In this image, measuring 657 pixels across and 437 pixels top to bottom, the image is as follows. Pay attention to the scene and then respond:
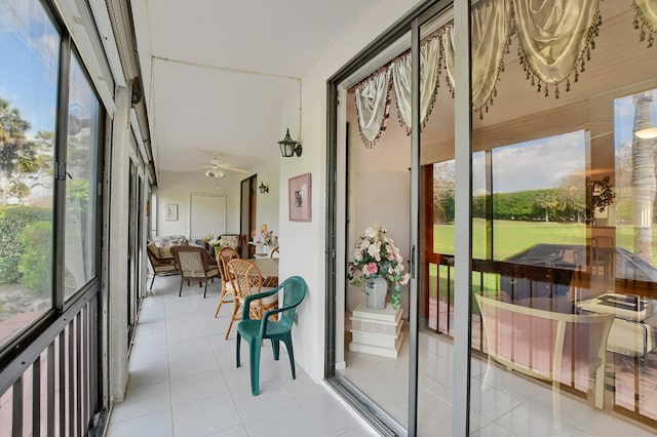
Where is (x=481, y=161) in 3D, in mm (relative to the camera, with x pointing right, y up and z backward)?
(742, 275, -1472)

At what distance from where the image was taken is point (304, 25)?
6.37ft

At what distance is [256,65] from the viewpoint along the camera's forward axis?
8.01 ft

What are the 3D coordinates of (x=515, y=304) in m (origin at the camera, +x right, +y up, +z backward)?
(1.19, -0.54, -1.93)

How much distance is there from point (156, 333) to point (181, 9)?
3.18 m

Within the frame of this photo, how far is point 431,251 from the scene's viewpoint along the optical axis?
6.18ft

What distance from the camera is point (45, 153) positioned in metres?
1.12

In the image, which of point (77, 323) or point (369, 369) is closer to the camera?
point (77, 323)

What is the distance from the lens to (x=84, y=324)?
171 cm

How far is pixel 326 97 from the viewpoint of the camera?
238cm

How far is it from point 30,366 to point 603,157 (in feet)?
9.93

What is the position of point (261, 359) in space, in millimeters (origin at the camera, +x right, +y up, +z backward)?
(-627, -1316, -2838)

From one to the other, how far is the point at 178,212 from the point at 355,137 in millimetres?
6836

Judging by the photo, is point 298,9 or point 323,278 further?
point 323,278

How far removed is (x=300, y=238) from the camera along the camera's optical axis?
106 inches

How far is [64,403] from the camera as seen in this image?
1374 mm

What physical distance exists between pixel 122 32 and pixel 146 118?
2187 mm

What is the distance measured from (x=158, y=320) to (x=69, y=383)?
2.64 metres

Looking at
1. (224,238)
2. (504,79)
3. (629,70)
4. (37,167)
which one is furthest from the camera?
(224,238)

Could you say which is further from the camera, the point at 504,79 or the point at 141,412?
the point at 141,412

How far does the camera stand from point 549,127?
6.40 ft

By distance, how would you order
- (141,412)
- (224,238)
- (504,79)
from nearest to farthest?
1. (504,79)
2. (141,412)
3. (224,238)

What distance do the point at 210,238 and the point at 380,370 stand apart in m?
6.04
